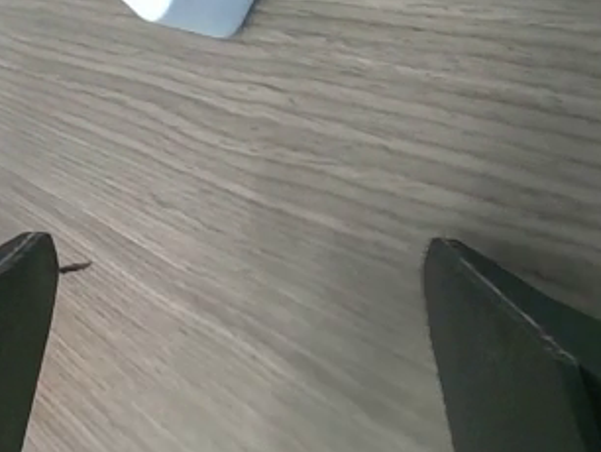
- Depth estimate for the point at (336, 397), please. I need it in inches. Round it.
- About 7 inches.
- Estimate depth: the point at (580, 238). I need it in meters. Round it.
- About 0.14 meters.
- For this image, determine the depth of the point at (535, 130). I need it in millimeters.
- About 145 millimeters.
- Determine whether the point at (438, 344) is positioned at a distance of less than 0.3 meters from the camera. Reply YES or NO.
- YES.
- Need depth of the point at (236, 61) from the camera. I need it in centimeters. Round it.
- About 20 centimeters.
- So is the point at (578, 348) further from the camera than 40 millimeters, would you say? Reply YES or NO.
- YES.
